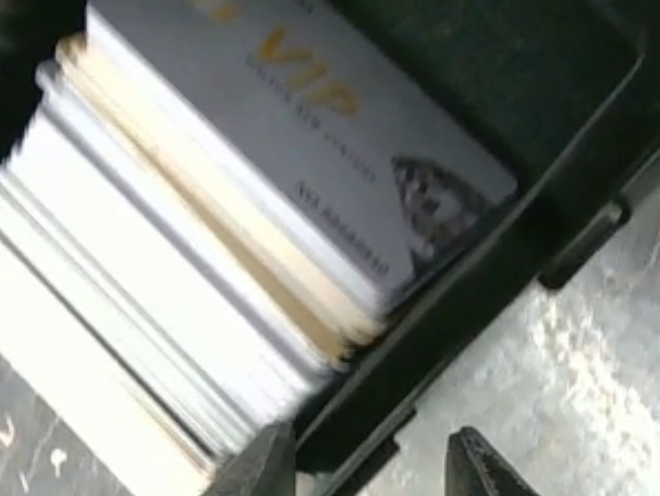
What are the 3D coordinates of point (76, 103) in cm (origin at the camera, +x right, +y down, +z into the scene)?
(-5.2, -2.9, 18.7)

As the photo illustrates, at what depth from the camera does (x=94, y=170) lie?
0.188m

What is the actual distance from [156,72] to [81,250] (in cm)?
4.4

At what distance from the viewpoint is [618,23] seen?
11.1 centimetres

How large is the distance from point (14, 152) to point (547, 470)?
14.7cm

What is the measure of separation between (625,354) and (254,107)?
0.330ft

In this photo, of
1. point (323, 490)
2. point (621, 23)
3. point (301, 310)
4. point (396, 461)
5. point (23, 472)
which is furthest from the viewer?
point (23, 472)

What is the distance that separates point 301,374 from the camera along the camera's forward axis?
0.174m

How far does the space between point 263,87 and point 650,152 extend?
94 millimetres

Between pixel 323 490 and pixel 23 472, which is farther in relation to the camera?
pixel 23 472

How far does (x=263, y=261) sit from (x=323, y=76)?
0.150 ft

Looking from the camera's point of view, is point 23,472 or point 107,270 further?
point 23,472

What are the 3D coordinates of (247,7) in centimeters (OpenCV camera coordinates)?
(-1.8, -5.2, 19.9)

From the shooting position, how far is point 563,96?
0.631ft

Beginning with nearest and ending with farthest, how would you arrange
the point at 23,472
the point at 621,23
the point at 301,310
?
the point at 621,23 → the point at 301,310 → the point at 23,472

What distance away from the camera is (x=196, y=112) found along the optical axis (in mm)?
175

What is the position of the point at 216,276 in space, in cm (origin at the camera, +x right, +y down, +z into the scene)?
(-2.3, 0.6, 17.9)

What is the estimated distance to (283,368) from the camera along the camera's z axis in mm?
176

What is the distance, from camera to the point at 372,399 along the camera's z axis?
0.139 m

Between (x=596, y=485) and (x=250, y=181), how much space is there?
0.115 meters

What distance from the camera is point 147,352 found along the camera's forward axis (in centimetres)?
19.3

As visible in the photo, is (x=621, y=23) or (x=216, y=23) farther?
(x=216, y=23)

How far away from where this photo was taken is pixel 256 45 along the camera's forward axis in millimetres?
192
